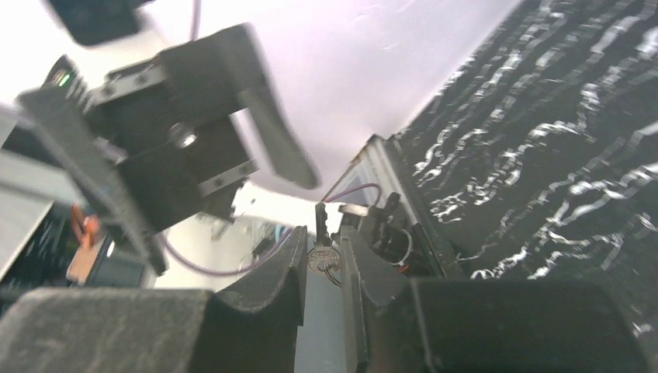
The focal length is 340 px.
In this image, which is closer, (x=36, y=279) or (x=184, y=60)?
(x=184, y=60)

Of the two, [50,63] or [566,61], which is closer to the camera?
[566,61]

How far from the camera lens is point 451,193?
561mm

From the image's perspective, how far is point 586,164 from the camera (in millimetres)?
406

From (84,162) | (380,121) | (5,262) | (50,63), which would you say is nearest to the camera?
(84,162)

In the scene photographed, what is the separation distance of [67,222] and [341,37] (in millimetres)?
2772

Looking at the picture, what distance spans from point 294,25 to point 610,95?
0.503 metres

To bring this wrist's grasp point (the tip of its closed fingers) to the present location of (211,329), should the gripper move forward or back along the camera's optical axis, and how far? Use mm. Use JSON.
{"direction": "back", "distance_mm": 107}

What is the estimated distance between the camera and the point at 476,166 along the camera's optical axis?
540 mm

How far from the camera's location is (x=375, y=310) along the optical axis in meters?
0.068

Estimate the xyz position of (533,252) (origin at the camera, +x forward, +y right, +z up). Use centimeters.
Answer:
(41.8, 25.6, -7.9)

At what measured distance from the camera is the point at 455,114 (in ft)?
2.053

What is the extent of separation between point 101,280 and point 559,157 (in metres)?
2.442

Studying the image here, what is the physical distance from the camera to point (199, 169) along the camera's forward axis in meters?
0.231

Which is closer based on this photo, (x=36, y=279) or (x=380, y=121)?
(x=380, y=121)

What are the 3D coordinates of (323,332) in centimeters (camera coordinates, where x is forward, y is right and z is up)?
(70.9, -1.4, -30.2)

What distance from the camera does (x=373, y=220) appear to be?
20.41 inches

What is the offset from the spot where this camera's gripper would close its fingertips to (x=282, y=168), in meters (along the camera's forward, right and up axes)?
(0.061, -0.022, 0.031)

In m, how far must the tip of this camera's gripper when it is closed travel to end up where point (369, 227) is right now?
0.375

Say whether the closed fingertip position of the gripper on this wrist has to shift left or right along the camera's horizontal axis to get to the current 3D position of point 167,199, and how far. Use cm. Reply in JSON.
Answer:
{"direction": "left", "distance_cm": 9.6}

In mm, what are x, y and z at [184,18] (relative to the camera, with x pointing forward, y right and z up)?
(588, -256, 302)

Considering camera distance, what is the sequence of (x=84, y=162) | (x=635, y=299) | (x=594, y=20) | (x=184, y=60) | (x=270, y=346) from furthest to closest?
(x=594, y=20)
(x=635, y=299)
(x=184, y=60)
(x=84, y=162)
(x=270, y=346)

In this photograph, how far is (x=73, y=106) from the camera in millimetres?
178

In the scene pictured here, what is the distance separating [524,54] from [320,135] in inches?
17.18

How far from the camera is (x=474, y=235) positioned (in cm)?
49.7

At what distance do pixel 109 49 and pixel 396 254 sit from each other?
0.474 metres

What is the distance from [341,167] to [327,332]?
39.7 cm
